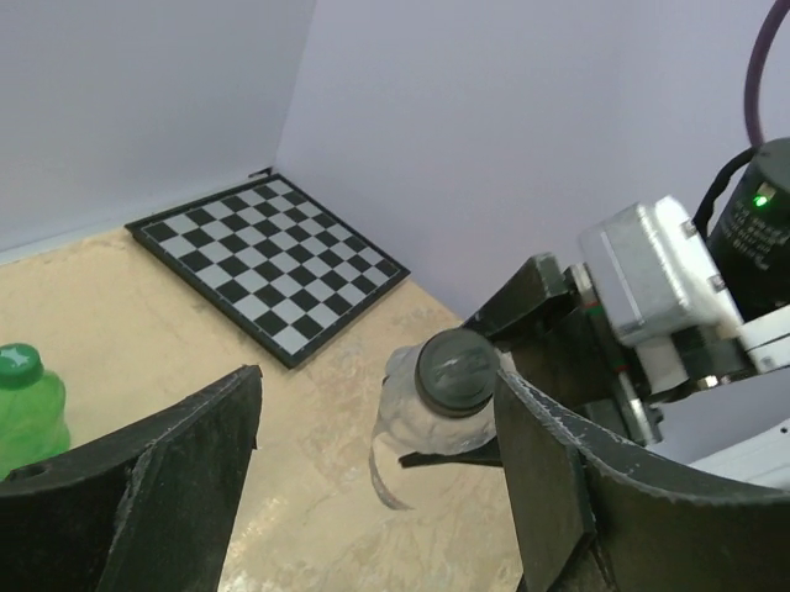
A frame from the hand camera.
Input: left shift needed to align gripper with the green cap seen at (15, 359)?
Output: Yes.
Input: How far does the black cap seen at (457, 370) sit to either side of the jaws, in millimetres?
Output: 27 millimetres to the right.
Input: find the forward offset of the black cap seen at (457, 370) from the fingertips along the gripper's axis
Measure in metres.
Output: 0.012 metres.
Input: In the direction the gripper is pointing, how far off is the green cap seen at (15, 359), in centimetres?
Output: 11.8 centimetres.
